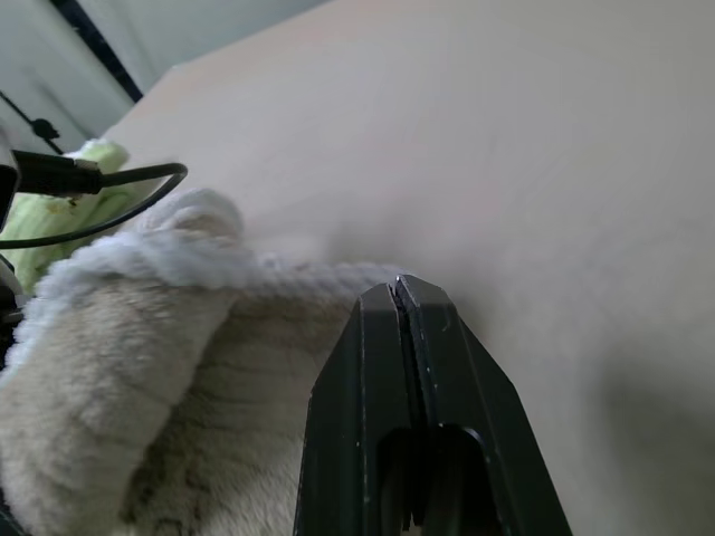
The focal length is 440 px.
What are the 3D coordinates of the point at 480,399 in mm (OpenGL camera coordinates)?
(18, -18, -62)

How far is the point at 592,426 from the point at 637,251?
0.212 feet

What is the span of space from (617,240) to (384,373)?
0.423ft

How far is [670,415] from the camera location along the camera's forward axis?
113 millimetres

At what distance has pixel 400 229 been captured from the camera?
0.701ft

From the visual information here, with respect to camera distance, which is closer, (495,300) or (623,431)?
(623,431)

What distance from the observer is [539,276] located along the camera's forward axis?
0.16m

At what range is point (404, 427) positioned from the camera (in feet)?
0.19

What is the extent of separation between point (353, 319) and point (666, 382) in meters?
0.10

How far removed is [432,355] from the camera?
6.7 cm

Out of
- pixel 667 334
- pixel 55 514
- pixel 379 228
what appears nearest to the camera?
pixel 55 514

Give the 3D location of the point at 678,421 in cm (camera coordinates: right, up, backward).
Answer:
(8.2, -3.9, -11.1)

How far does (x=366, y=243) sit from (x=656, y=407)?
13.4 centimetres

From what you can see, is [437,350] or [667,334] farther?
[667,334]

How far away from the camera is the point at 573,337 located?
0.14 meters

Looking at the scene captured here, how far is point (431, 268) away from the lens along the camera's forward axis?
0.18 m

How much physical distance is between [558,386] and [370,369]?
9.0 centimetres

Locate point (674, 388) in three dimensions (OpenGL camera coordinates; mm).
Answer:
(85, -32, -117)

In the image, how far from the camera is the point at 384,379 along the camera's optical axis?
0.209 ft

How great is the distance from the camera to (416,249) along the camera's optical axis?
19.7cm

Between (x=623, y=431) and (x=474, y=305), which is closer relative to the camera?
(x=623, y=431)

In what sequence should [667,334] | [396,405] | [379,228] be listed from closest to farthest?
[396,405] → [667,334] → [379,228]

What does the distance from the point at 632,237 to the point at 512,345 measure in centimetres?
5.8
